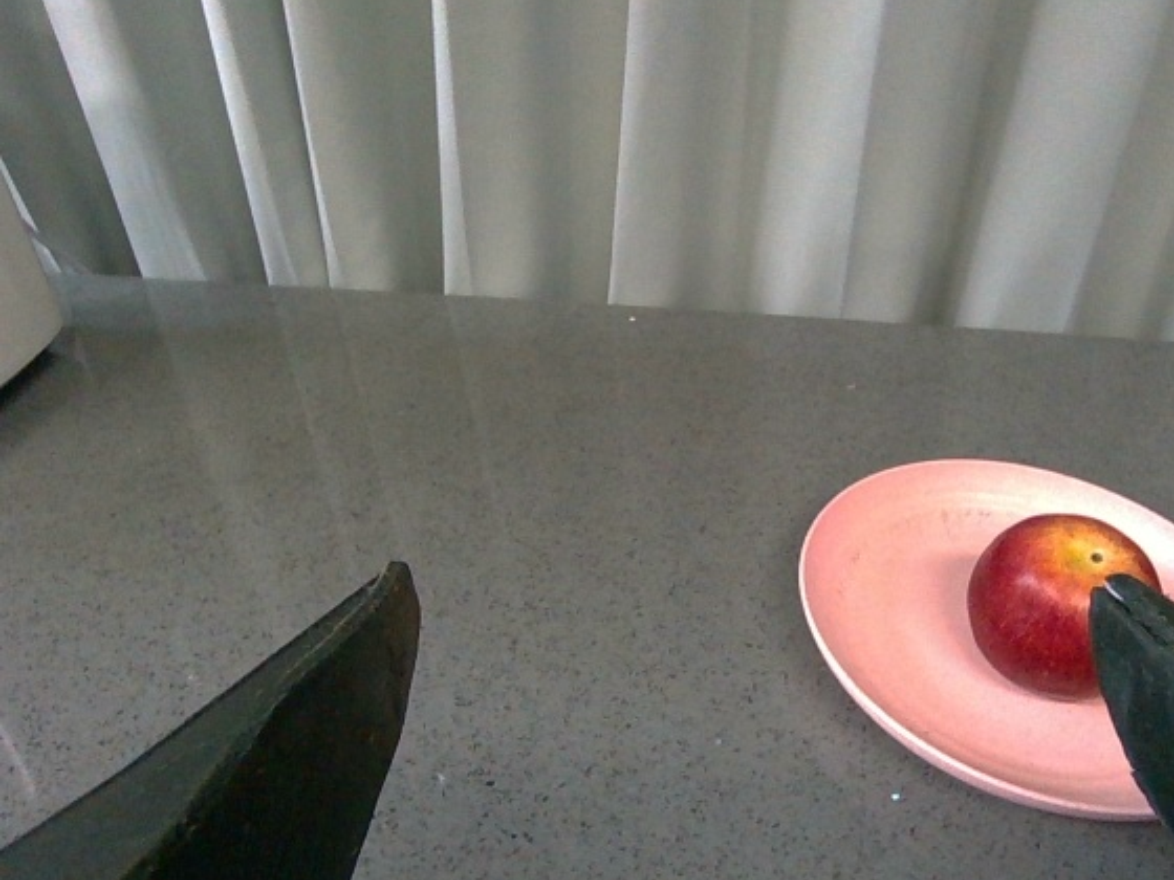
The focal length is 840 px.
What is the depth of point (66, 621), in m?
0.422
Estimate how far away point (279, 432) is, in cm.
57.3
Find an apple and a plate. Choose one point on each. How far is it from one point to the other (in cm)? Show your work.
Apple: pixel (1036, 573), depth ≈ 36.0 cm
Plate: pixel (892, 547), depth ≈ 46.7 cm
Offset across the image ≈ 3.5 cm
Depth offset = 46.7 - 36.0 = 10.7 cm
Distance = √(offset across the image² + depth offset²) = √(3.5² + 10.7²) = 11.3 cm
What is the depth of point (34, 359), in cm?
65.7
